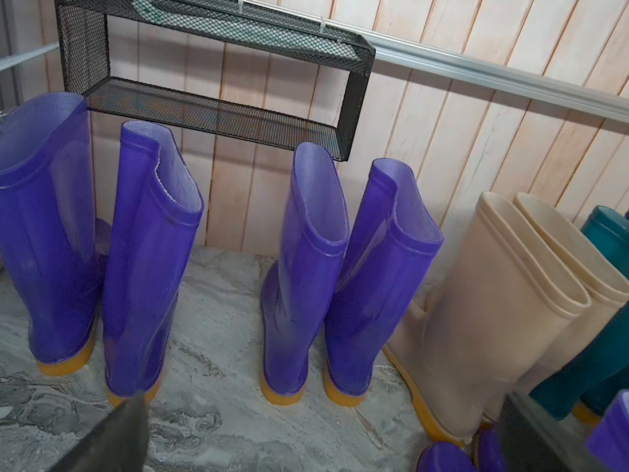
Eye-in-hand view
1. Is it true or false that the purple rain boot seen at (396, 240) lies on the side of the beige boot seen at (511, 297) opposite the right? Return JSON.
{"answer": "true"}
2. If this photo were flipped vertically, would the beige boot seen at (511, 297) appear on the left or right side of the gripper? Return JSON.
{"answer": "right"}
